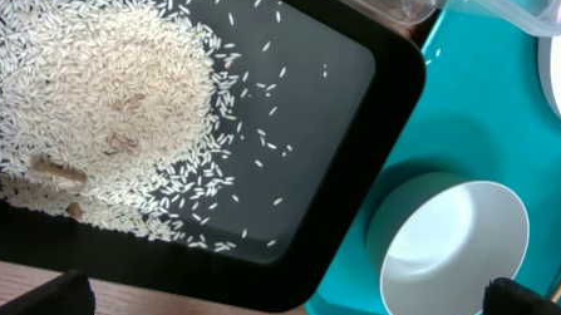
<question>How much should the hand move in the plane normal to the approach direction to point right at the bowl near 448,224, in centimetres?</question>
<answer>To center the bowl near 448,224 on the tool axis, the gripper moves 13 centimetres to the right and 13 centimetres down.</answer>
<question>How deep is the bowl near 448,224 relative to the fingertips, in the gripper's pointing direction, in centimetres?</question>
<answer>The bowl near 448,224: 20 centimetres.</answer>
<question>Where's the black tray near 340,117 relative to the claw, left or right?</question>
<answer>Looks like right.</answer>
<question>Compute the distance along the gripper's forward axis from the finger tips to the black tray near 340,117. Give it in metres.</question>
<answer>0.18 metres forward.</answer>
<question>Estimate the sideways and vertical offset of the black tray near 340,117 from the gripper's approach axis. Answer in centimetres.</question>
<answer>It's 3 centimetres to the right and 3 centimetres down.</answer>
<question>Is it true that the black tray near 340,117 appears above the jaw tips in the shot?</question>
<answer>Yes.</answer>
